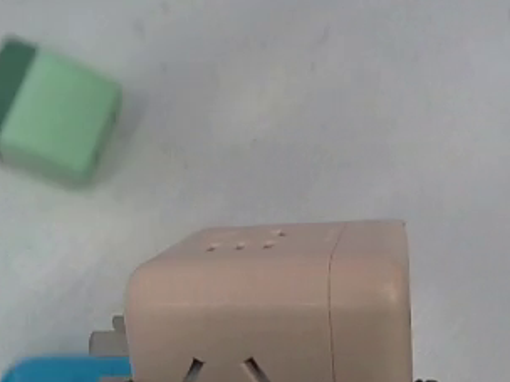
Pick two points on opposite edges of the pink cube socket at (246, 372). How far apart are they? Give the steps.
Physical span: about 5.5 cm
Edges: (133, 377), (411, 367)
Span in the image = sqrt((411 - 133)^2 + (377 - 367)^2) = 278 px
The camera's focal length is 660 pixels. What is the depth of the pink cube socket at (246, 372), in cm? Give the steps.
Depth = focal length * physical span / span in the image = 660 * 5.5 / 278 = 13.1 cm
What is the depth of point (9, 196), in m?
0.254
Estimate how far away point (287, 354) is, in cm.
12.6
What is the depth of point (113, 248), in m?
0.263
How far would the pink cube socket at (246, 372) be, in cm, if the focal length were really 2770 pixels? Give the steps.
Depth = focal length * physical span / span in the image = 2770 * 5.5 / 278 = 54.8 cm
